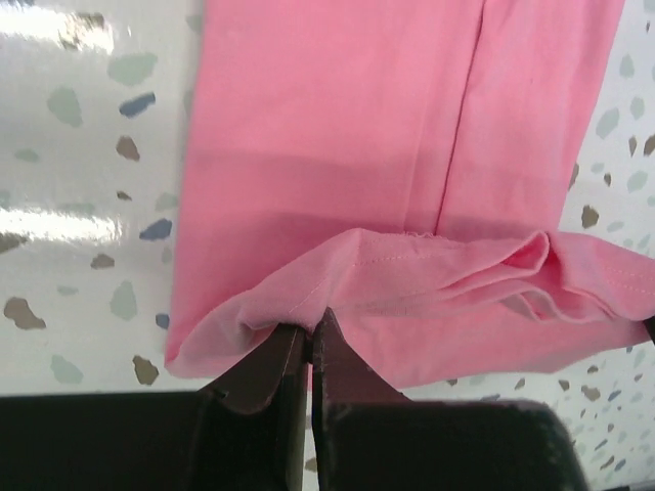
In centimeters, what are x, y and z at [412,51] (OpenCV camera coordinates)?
(4.1, -10.2, 20.6)

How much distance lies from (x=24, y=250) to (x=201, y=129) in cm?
9.6

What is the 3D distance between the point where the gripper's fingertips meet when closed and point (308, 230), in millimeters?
74

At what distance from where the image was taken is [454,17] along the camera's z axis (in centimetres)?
20.7

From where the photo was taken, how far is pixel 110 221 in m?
0.185

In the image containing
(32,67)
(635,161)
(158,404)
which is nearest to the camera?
(158,404)

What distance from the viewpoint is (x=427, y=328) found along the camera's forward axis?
0.673 feet

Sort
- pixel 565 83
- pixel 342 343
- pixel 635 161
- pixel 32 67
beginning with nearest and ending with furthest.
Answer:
pixel 342 343
pixel 32 67
pixel 565 83
pixel 635 161

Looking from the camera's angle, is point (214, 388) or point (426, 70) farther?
point (426, 70)

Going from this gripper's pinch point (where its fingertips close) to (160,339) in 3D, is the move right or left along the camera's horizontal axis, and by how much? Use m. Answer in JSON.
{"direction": "left", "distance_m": 0.084}

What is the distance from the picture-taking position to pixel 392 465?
0.100 ft

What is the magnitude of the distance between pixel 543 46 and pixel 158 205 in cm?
23.1

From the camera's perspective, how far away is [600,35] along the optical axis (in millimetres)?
239

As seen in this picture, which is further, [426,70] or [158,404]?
[426,70]

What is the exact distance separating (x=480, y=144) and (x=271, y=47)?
0.131 meters

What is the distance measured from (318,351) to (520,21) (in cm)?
22.2

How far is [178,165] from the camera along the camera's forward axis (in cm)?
18.7

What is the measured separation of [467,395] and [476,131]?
0.193 metres

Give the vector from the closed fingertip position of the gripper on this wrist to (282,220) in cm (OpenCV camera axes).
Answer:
(-1.8, -3.9, 6.0)

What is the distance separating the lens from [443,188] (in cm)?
23.7

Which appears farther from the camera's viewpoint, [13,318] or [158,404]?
[13,318]

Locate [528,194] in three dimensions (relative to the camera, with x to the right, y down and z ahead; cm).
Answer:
(12.4, -3.5, 25.4)

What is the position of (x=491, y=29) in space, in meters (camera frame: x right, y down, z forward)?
(0.086, -0.120, 0.216)

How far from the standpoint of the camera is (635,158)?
280mm

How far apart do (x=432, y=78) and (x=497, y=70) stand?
0.139 ft

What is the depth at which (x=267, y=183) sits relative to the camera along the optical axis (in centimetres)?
20.1

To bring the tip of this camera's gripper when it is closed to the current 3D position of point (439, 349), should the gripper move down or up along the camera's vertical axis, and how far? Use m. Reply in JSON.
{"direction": "down", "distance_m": 0.029}
